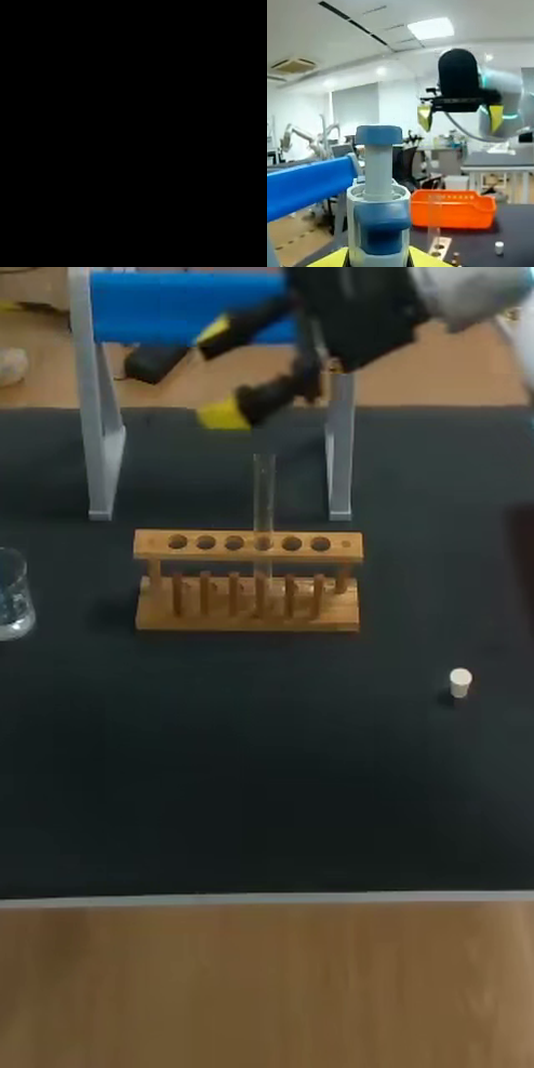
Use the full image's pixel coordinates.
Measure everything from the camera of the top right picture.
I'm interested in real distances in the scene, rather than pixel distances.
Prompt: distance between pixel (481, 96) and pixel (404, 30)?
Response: Roughly 333.6 centimeters.

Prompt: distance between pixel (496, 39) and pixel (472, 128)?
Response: Roughly 219.4 centimeters.

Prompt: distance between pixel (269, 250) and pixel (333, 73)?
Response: Roughly 479.7 centimeters.

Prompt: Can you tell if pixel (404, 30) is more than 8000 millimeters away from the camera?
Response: No.

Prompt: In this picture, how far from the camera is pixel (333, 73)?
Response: Roughly 463.8 centimeters.

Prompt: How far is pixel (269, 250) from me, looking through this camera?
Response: Roughly 23.7 centimeters.

